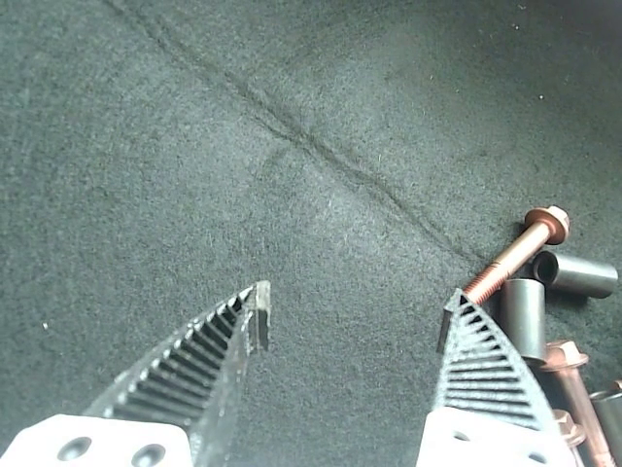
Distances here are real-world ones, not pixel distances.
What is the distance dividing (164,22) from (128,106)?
45 mm

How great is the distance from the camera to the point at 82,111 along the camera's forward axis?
0.170m

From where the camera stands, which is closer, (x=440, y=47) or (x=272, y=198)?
(x=272, y=198)

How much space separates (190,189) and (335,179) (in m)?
0.061

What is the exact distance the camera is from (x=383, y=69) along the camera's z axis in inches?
8.49

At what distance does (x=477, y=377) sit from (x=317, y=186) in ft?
0.351

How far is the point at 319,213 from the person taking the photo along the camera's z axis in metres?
0.180

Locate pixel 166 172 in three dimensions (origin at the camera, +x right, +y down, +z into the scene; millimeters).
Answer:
(-52, -22, 170)

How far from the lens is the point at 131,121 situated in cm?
17.3

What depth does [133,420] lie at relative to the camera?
7.6 cm

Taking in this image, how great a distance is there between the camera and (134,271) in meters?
0.155

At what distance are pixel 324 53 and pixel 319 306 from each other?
4.74 inches

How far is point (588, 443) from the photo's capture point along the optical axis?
0.559ft

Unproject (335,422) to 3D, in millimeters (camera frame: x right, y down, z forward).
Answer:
(12, 68, 156)

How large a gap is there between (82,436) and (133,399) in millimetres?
11

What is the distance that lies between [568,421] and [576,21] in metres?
0.236

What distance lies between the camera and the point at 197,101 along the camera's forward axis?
0.183 meters

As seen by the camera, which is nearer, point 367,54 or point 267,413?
point 267,413

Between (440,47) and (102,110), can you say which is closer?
(102,110)

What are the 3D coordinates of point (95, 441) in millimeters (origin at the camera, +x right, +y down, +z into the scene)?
(-32, 33, 70)

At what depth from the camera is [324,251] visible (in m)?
0.175
